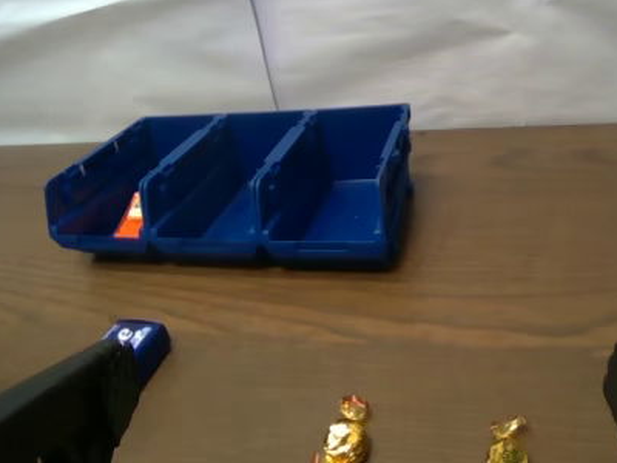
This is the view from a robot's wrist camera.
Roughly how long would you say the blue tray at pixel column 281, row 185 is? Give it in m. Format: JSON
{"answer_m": 0.310}
